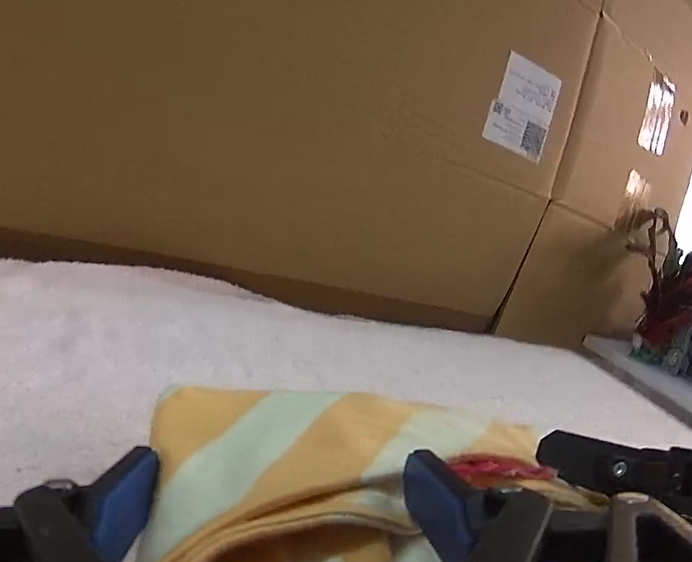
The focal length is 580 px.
What depth would a depth sensor at the camera report for the point at (442,398)? Roughly is fine. Tell me briefly.
=> Roughly 37 centimeters from the viewpoint.
what depth is the point at (636,138) at
Roughly is fine. Tell me briefly.
=> 62 centimeters.
Nearer to camera: the point at (468,4), or the point at (8,157)? Tell me briefly.
=> That would be the point at (8,157).
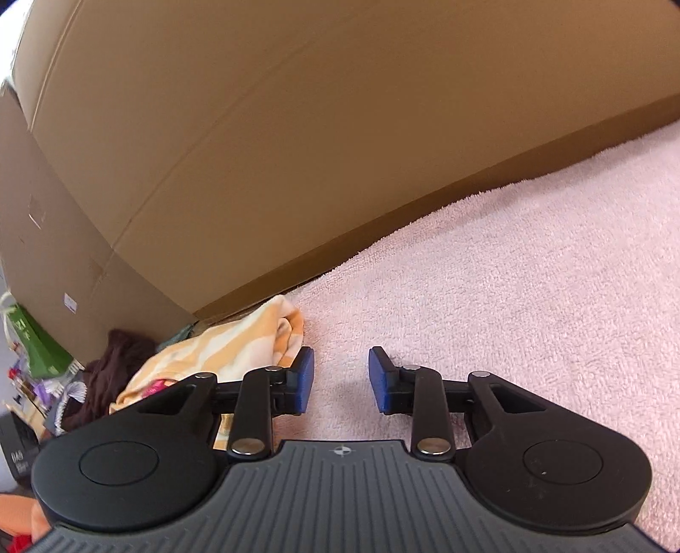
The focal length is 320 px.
What depth would a depth sensor at the camera report for the point at (391,137)? Roughly is fine. Tell me briefly.
=> Roughly 21 centimeters from the viewpoint.
what depth is the pink towel located at (510,277) at
Roughly is fine. Tell me briefly.
=> 15 centimeters.
Nearer to camera: the point at (397,389), or the point at (511,116)? Tell me briefly.
=> That would be the point at (397,389).
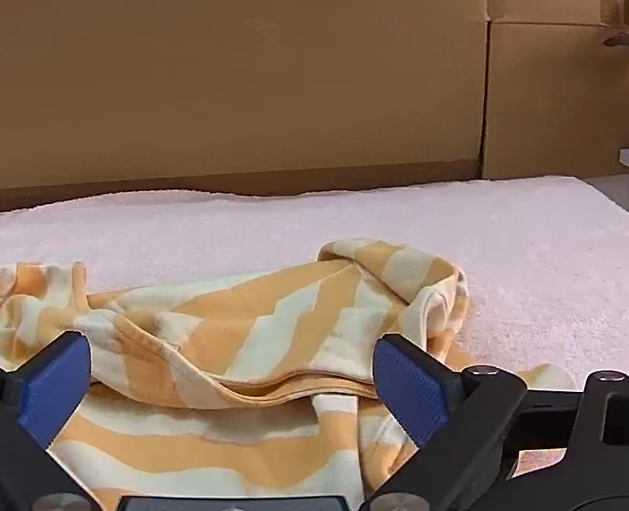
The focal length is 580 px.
What depth would a depth sensor at the camera report for the point at (250,403)? Roughly is fine. Tell me briefly.
=> Roughly 23 centimeters from the viewpoint.
what depth is the point at (117,430) at
Roughly is fine. Tell me briefly.
=> 24 centimeters.
Nearer to camera: the point at (414,228), or the point at (279,146)? Tell me briefly.
=> That would be the point at (414,228).
